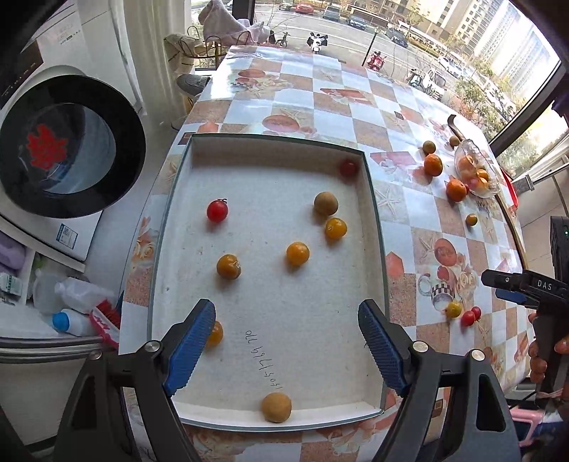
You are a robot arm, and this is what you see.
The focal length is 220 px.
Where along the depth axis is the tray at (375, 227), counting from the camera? roughly 212 millimeters
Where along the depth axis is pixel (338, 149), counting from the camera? roughly 240 millimeters
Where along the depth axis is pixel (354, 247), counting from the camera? roughly 230 millimeters
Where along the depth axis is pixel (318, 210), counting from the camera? roughly 237 millimeters
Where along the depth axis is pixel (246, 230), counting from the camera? roughly 217 millimeters
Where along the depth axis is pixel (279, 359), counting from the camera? roughly 180 millimeters
